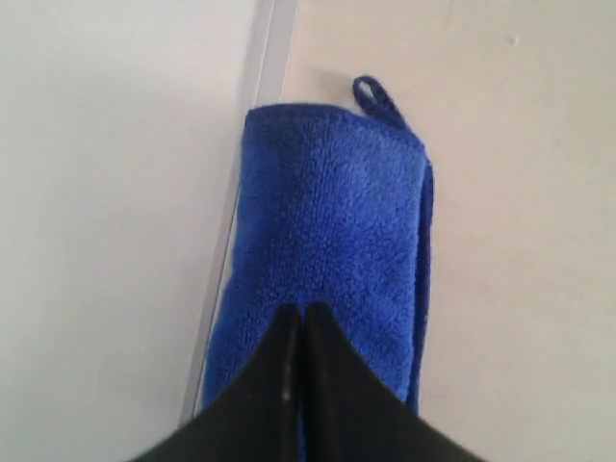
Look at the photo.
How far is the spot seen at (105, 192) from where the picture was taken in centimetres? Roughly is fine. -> 17 cm
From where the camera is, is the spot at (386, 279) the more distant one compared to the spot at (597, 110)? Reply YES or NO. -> NO
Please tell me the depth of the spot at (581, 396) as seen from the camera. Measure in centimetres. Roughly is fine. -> 19 cm
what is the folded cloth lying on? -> a pale flat surface
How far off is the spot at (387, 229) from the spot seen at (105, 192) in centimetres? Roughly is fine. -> 10 cm
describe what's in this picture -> A folded blue cloth with a small loop at one corner lies on a pale flat surface, with a dark pointed gripper shape at the bottom of the view.
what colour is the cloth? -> The cloth is blue.
